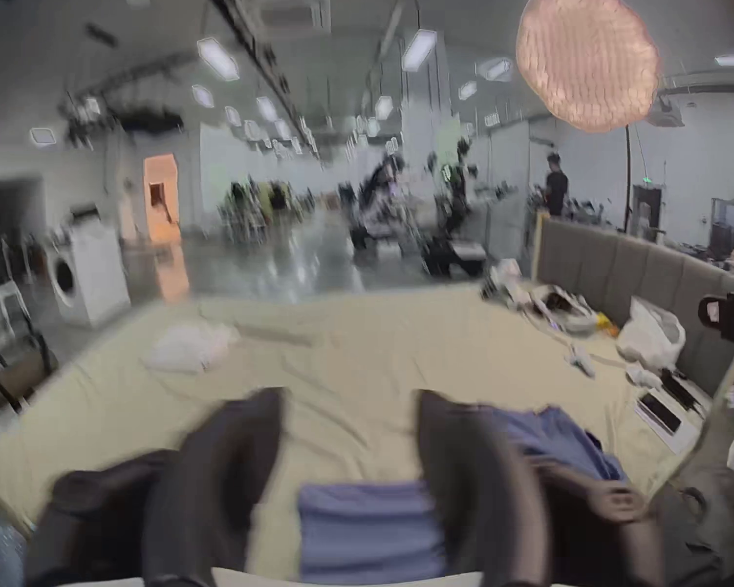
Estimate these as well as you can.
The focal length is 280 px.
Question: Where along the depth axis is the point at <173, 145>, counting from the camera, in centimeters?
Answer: 529.5 cm

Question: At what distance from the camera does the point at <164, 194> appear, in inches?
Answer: 221.7 in

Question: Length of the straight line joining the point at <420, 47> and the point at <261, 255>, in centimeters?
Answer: 425.0 cm

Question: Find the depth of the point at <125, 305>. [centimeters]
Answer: 200.8 cm

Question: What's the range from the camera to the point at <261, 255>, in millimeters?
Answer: 4015 mm

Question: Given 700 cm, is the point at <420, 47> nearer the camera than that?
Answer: yes

